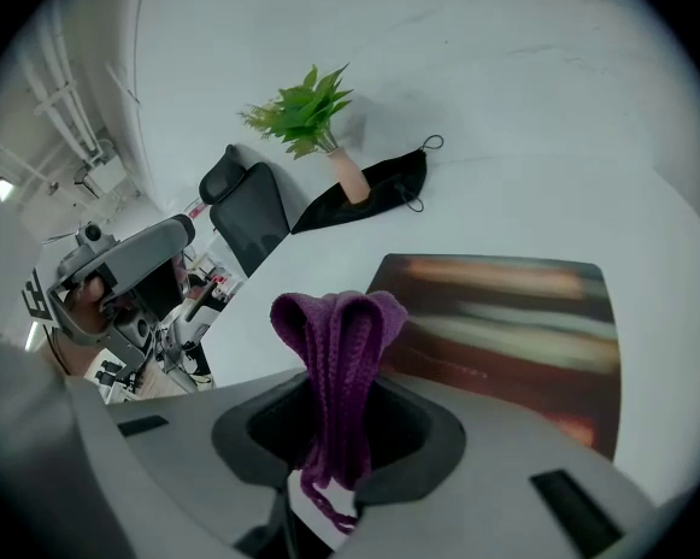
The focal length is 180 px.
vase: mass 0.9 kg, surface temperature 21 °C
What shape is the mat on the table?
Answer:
Rectangular with rounded corners
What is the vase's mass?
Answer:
0.9 kg
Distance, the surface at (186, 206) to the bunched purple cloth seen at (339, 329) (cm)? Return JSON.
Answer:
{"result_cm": 171}
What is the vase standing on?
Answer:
A flat black pouch with cords
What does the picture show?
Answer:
A gripper holds a bunched purple cloth above a white table with a brownish patterned mat and a vase of green leaves on a black pouch, with an office chair and another robot arm in the background.
